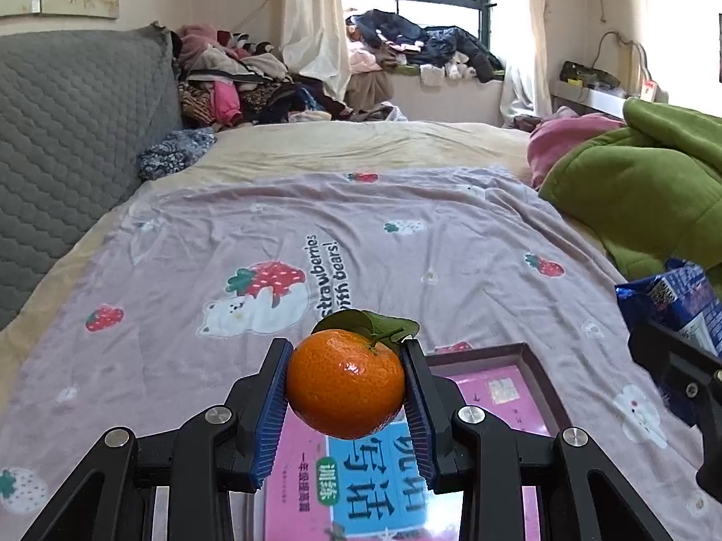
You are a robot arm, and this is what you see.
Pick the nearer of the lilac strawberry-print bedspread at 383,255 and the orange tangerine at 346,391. the orange tangerine
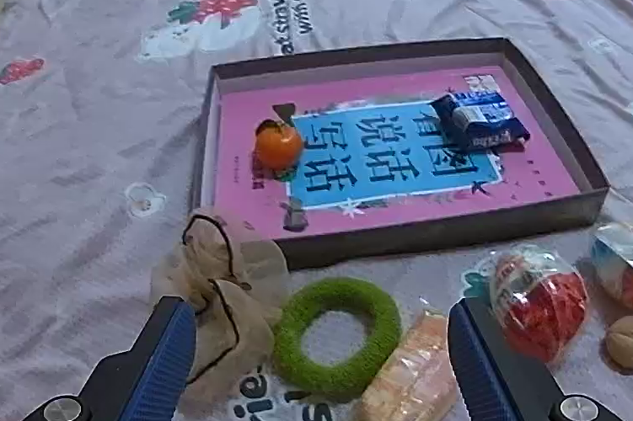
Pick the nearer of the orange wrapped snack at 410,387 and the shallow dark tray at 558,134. the orange wrapped snack
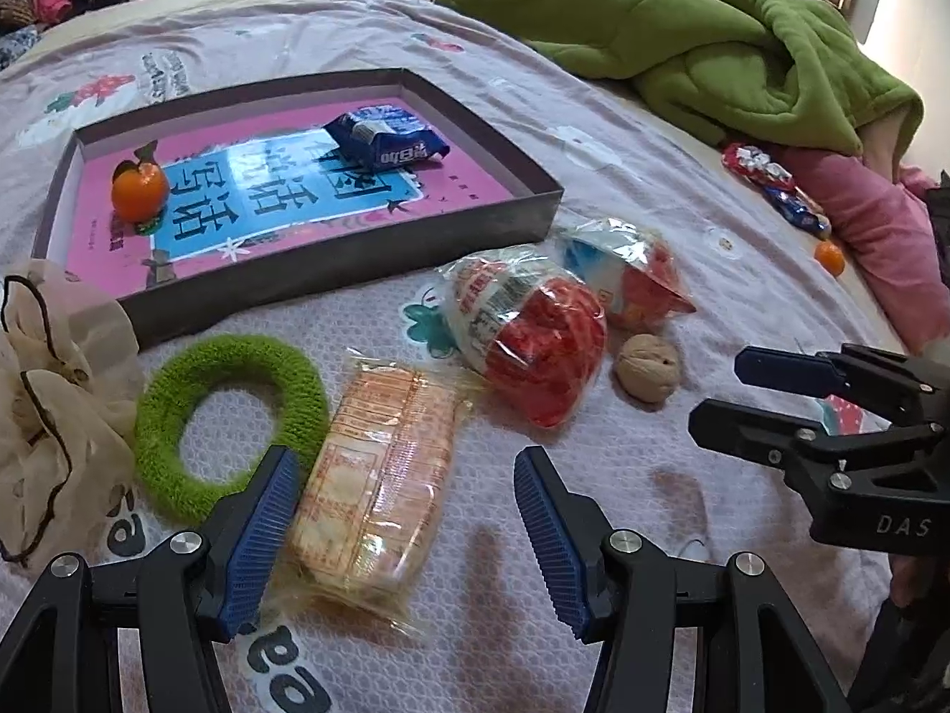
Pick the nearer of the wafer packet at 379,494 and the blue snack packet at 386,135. the wafer packet
